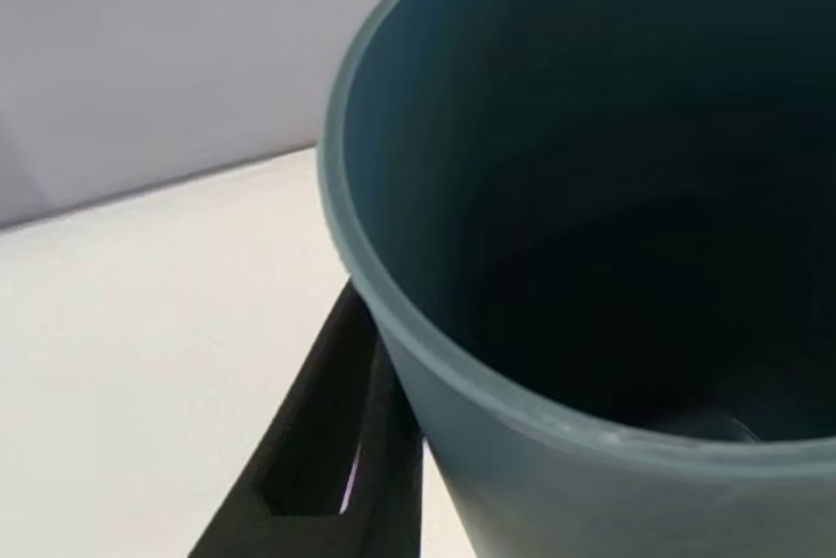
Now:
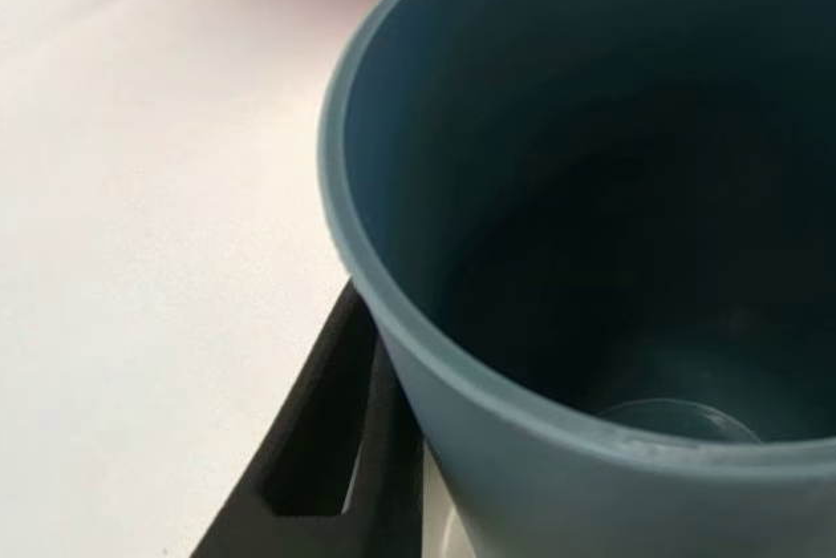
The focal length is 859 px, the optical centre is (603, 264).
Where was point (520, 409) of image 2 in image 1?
on the gripper
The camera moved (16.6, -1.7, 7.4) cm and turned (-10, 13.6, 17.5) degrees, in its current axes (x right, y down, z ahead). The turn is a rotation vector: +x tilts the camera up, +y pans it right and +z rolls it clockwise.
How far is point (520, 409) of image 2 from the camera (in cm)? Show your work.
Same point in image 1: it moves with the camera, so can't triangulate
Depth by eye ~ 6.5 cm
